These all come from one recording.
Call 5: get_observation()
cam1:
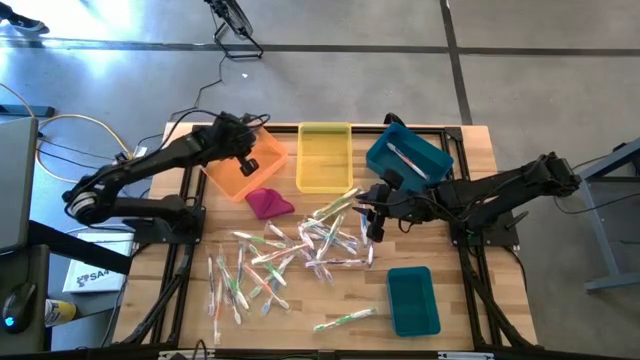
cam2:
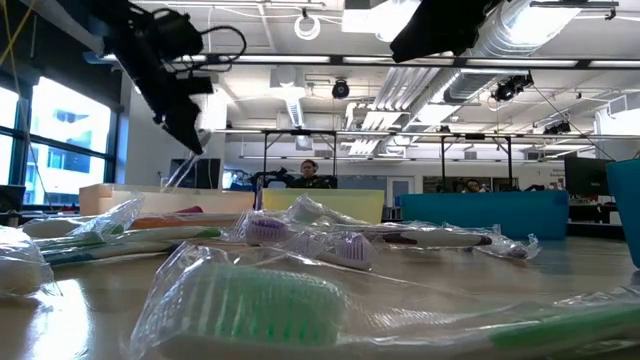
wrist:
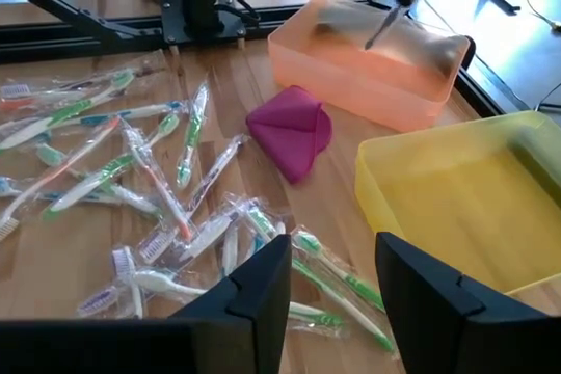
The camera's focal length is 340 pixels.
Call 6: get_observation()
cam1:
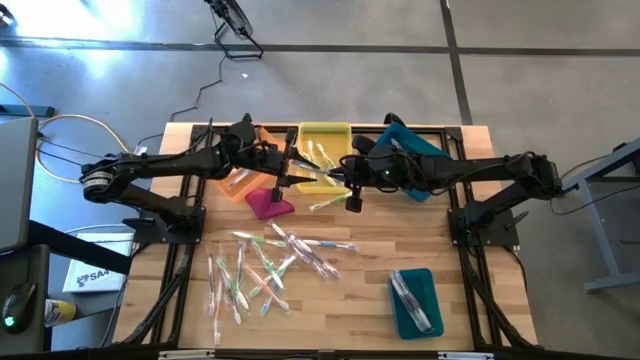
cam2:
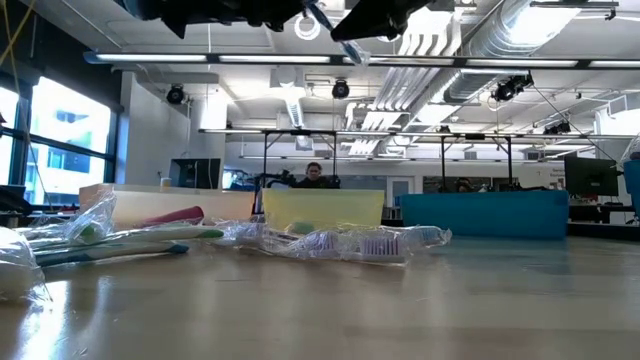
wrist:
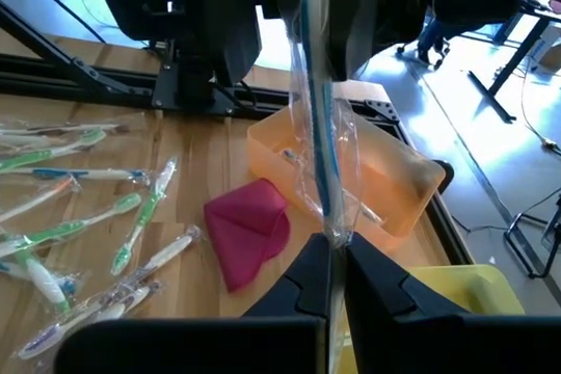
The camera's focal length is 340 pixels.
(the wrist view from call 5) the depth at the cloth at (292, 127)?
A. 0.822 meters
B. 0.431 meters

B

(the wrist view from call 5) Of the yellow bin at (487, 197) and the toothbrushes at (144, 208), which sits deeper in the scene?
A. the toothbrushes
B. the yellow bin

B

